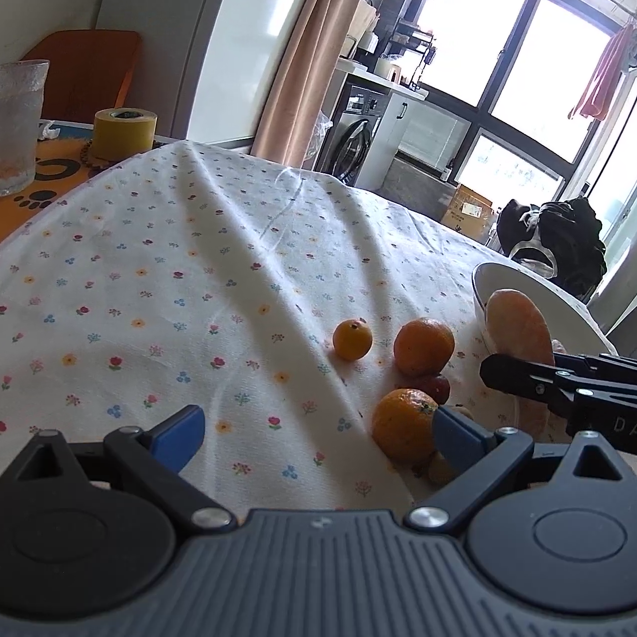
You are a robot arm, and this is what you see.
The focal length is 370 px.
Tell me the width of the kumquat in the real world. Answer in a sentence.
The width across the kumquat works out to 2.5 cm.
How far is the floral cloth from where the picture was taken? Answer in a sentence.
Measured from the camera, the floral cloth is 21.9 cm away.
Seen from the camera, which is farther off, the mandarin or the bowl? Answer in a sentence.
Seen from the camera, of the mandarin and the bowl the further one is the bowl.
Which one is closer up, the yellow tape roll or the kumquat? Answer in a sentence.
Between the yellow tape roll and the kumquat, the one more in the foreground is the kumquat.
